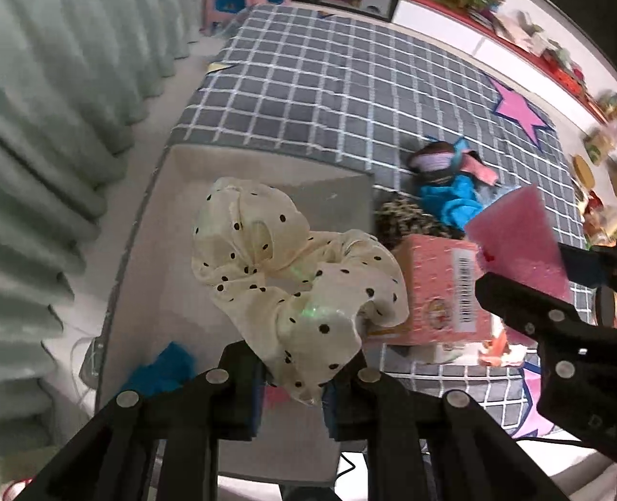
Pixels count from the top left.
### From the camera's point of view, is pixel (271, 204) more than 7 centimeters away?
Yes.

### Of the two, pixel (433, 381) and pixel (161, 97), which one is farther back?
pixel (161, 97)

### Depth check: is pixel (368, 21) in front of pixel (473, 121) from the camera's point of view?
No.

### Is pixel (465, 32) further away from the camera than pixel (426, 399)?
Yes.

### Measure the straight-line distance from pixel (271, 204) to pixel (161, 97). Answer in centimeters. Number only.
126.0

